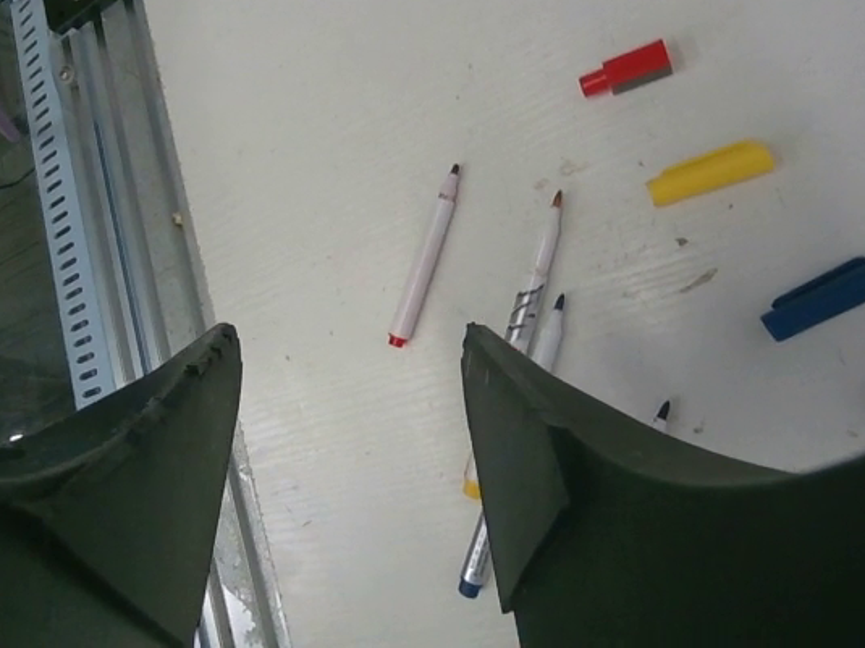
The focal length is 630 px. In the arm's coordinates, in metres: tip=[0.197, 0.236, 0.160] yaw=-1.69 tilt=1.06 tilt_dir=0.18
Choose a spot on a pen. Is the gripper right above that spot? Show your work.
Pen: pixel (405, 324)
Where the gripper would land: (506, 334)
Offset right in the picture ≈ -0.045 m
Offset up in the picture ≈ 0.005 m
Picture right, in the arm's axes = (cos(yaw), sin(yaw)) = (cos(-1.69), sin(-1.69)) = (-0.119, -0.993)
Picture up, in the arm's axes = (-sin(yaw), cos(yaw)) = (0.993, -0.119)
Move = offset right × picture right + offset up × picture up = -0.045 × (-0.119, -0.993) + 0.005 × (0.993, -0.119) = (0.010, 0.044) m
Target = tip + move = (0.197, 0.236) + (0.010, 0.044) = (0.207, 0.280) m
Distance to move = √(0.010² + 0.044²) = 0.045 m
Lined up (within 0.02 m)? 0.045 ≥ 0.02, so no
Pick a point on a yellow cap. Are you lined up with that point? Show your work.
Yellow cap: pixel (741, 162)
Where the gripper would land: (506, 334)
Offset right in the picture ≈ 0.092 m
Offset up in the picture ≈ 0.063 m
Picture right, in the arm's axes = (cos(yaw), sin(yaw)) = (cos(-1.69), sin(-1.69)) = (-0.119, -0.993)
Picture up, in the arm's axes = (-sin(yaw), cos(yaw)) = (0.993, -0.119)
Move = offset right × picture right + offset up × picture up = 0.092 × (-0.119, -0.993) + 0.063 × (0.993, -0.119) = (0.052, -0.099) m
Target = tip + move = (0.197, 0.236) + (0.052, -0.099) = (0.249, 0.137) m
Distance to move = √(0.052² + (-0.099)²) = 0.112 m
Lined up (within 0.02 m)? 0.112 ≥ 0.02, so no
